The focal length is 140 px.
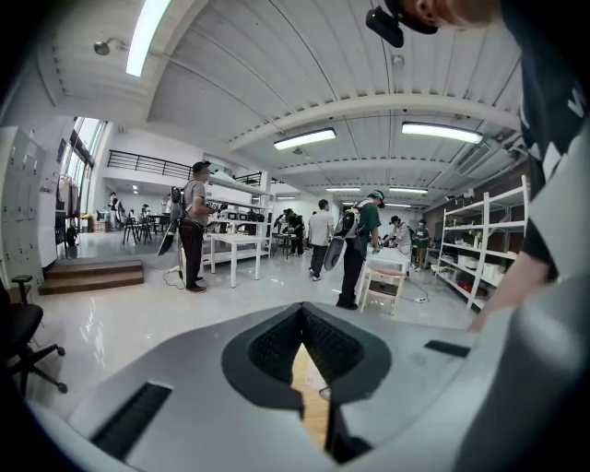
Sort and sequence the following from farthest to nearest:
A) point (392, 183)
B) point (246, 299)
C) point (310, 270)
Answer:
point (392, 183) → point (310, 270) → point (246, 299)

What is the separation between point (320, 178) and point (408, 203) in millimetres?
3545

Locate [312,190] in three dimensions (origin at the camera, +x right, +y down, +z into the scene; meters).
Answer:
(0.594, -1.680, 5.082)

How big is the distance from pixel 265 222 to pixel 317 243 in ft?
5.911

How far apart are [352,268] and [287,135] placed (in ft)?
9.130

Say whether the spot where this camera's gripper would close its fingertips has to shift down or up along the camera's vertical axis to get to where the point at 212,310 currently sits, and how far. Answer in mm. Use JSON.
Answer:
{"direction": "down", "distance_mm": 818}

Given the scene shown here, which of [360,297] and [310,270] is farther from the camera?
[310,270]

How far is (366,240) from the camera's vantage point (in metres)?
1.624

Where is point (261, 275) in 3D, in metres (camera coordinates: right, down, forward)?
(-0.700, 0.790, 2.613)

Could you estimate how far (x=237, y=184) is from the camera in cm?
294.5

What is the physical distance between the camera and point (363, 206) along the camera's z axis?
1.589m

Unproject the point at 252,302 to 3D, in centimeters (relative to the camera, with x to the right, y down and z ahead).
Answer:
(-58.4, 88.4, 165.3)

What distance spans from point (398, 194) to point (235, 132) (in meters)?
5.538

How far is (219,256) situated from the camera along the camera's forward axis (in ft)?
9.453

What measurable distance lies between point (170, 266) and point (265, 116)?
3.335 meters

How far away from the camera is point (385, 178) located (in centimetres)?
385.2

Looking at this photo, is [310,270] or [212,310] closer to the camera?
[212,310]

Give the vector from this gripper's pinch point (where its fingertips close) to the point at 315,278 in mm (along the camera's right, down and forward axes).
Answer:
(360, 822, 2564)

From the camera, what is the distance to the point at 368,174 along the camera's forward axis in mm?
3837

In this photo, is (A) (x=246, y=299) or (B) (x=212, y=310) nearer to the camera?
(B) (x=212, y=310)

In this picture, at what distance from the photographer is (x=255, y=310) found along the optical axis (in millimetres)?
1513

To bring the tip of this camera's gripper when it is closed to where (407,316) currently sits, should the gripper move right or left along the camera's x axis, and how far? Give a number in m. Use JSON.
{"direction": "right", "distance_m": 1.468}

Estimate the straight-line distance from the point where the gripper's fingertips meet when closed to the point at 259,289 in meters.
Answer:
2.169

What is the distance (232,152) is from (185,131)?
1217 millimetres

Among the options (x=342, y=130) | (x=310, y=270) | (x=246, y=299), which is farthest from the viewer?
(x=310, y=270)

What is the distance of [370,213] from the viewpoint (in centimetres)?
153.3

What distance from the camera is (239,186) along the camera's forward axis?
304.3 centimetres
